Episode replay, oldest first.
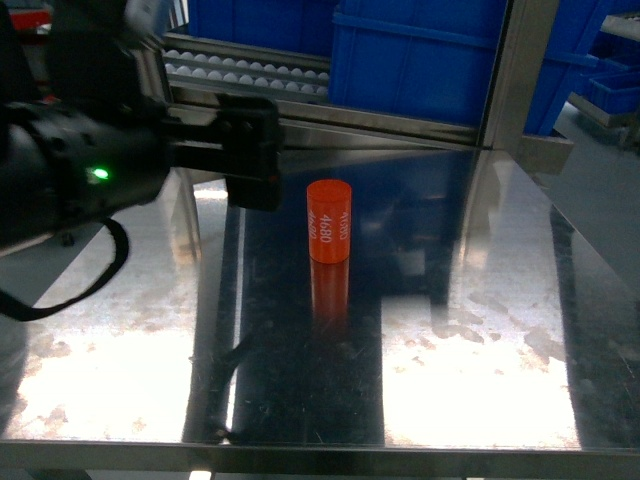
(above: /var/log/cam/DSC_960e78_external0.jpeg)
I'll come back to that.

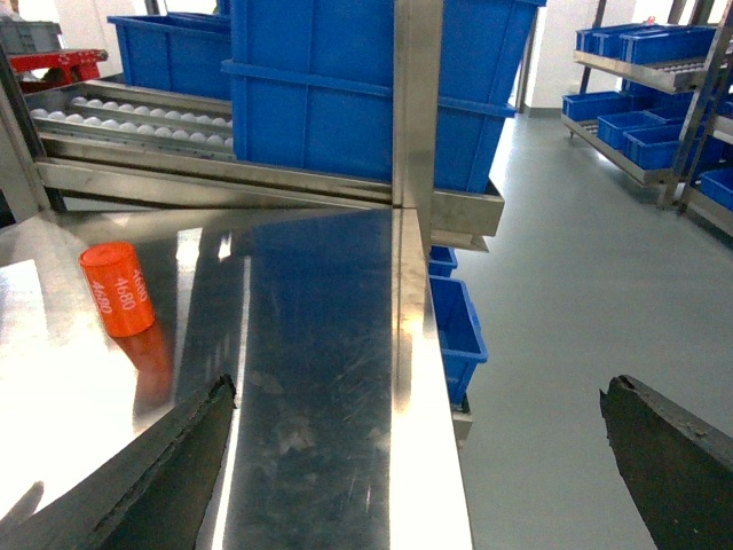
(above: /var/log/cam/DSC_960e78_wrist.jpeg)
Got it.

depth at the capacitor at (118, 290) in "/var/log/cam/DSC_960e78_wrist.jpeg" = 42.2 cm
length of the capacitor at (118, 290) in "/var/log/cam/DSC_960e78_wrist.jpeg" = 9.2 cm
